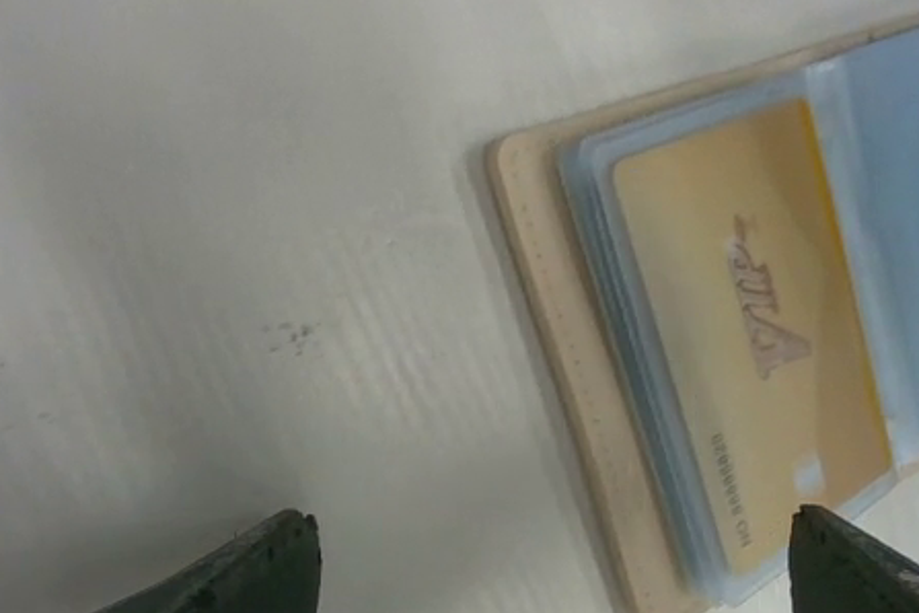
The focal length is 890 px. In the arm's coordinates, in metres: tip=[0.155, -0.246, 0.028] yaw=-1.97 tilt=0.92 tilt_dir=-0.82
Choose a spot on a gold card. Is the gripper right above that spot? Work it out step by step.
Gold card: at (724, 198)
Going straight down, the gripper lands at: (496, 510)
Offset right in the image ≈ 0.042 m
Offset up in the image ≈ 0.059 m
Image right, in the arm's axes = (cos(yaw), sin(yaw)) = (cos(-1.97), sin(-1.97)) = (-0.389, -0.921)
Image up, in the arm's axes = (-sin(yaw), cos(yaw)) = (0.921, -0.389)
Move = offset right × image right + offset up × image up = 0.042 × (-0.389, -0.921) + 0.059 × (0.921, -0.389) = (0.038, -0.062) m
Goal = tip + move = (0.155, -0.246) + (0.038, -0.062) = (0.193, -0.308) m
Distance to move = √(0.038² + (-0.062)²) = 0.073 m
Lined up (within 0.02 m)? 0.073 ≥ 0.02, so no
